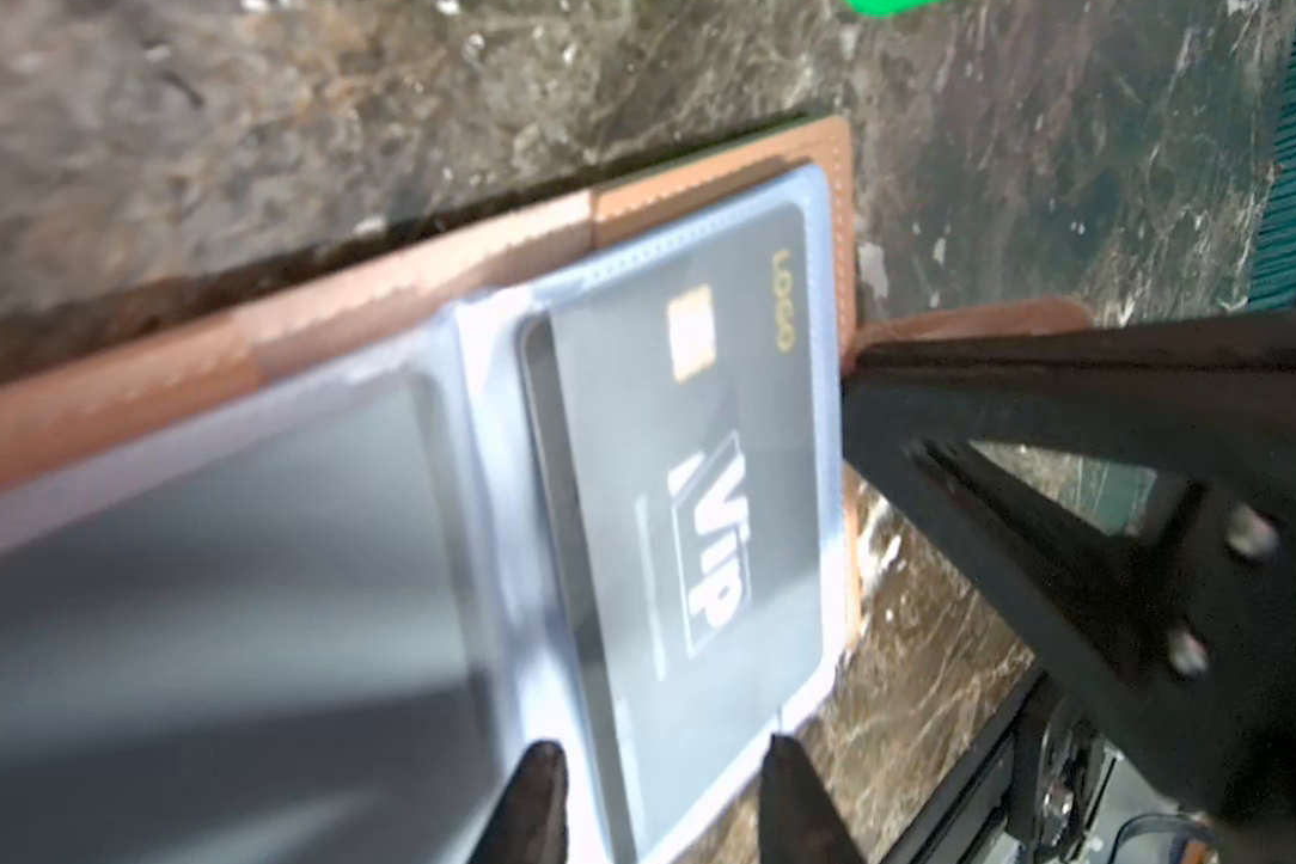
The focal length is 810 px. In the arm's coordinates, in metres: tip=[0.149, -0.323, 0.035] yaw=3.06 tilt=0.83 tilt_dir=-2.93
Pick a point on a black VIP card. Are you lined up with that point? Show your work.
Black VIP card: at (667, 363)
Spot straight below the gripper: (559, 719)
Error right in the picture: about 0.020 m
Error up in the picture: about 0.041 m
Picture right, in the arm's axes = (cos(yaw), sin(yaw)) = (cos(3.06), sin(3.06)) = (-0.997, 0.082)
Picture up, in the arm's axes = (-sin(yaw), cos(yaw)) = (-0.082, -0.997)
Move = error right * picture right + error up * picture up = 0.020 * (-0.997, 0.082) + 0.041 * (-0.082, -0.997) = (-0.023, -0.039) m
Target = tip + move = (0.149, -0.323) + (-0.023, -0.039) = (0.126, -0.362) m
Length of the move = sqrt((-0.023)^2 + (-0.039)^2) = 0.045 m
Lined up (within 0.02 m)? 0.045 >= 0.02, so no
